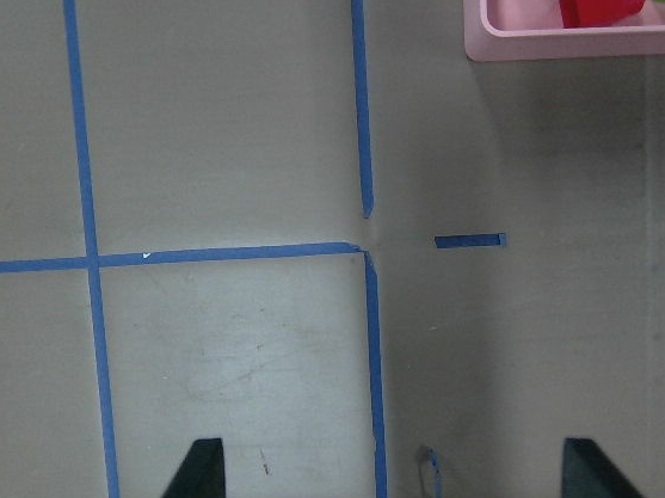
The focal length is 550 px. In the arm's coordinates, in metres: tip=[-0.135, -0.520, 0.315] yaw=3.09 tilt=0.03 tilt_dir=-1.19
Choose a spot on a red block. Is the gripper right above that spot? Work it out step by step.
Red block: at (593, 4)
Going straight down, the gripper lands at: (373, 285)
Gap right in the picture ≈ 0.171 m
Gap up in the picture ≈ 0.225 m
Picture right, in the arm's axes = (cos(yaw), sin(yaw)) = (cos(3.09), sin(3.09)) = (-0.999, 0.052)
Picture up, in the arm's axes = (-sin(yaw), cos(yaw)) = (-0.052, -0.999)
Move = gap right × picture right + gap up × picture up = 0.171 × (-0.999, 0.052) + 0.225 × (-0.052, -0.999) = (-0.183, -0.216) m
Goal = tip + move = (-0.135, -0.520) + (-0.183, -0.216) = (-0.318, -0.736) m
Length of the move = √((-0.183)² + (-0.216)²) = 0.283 m
Lined up (within 0.02 m)? 0.283 ≥ 0.02, so no
